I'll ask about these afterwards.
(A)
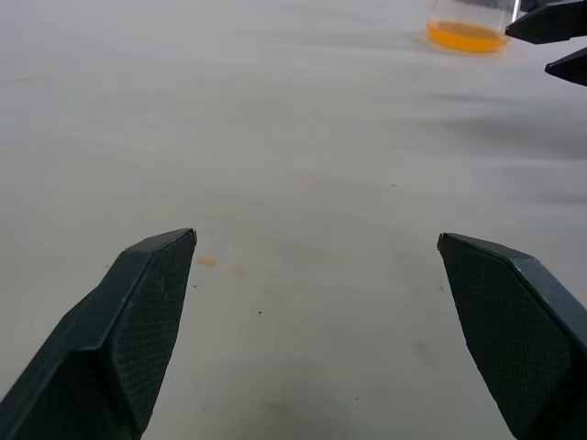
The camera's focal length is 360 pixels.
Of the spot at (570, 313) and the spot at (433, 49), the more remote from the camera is the spot at (433, 49).
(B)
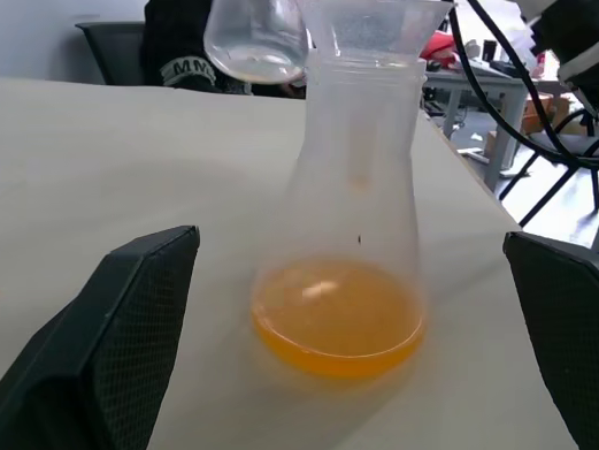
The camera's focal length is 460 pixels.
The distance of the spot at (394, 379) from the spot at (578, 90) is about 25.0cm.
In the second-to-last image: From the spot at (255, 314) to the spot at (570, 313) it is 8.9cm.
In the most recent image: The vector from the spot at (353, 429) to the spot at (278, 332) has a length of 5.9cm.
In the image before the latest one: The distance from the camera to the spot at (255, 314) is 12.4cm.
